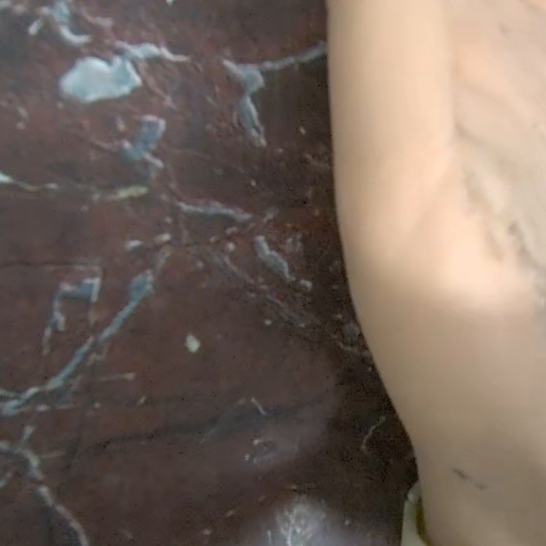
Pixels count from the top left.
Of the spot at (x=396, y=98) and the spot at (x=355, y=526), the spot at (x=355, y=526) is lower.
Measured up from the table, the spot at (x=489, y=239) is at 46 millimeters.
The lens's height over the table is 104 millimeters.
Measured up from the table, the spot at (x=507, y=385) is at 45 millimeters.
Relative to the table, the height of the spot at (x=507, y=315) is 47 millimeters.
